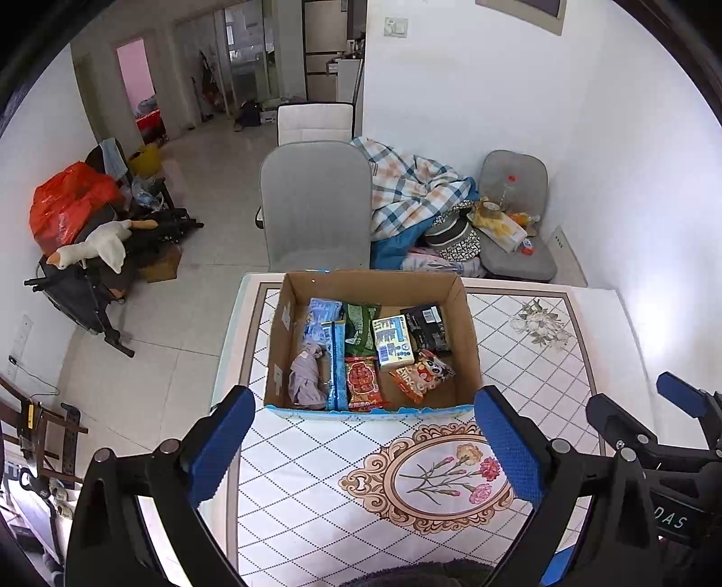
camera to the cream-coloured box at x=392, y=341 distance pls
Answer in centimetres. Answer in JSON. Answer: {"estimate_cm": 49.8}
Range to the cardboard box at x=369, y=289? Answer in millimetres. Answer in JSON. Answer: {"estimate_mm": 546}
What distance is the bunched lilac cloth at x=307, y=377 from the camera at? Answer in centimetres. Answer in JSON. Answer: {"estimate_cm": 46.1}
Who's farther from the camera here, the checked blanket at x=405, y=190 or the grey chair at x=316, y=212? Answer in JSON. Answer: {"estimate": "checked blanket"}
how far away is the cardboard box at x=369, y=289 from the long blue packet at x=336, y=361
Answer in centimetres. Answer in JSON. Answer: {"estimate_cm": 16.1}
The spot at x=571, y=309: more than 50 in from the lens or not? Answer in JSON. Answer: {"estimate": false}
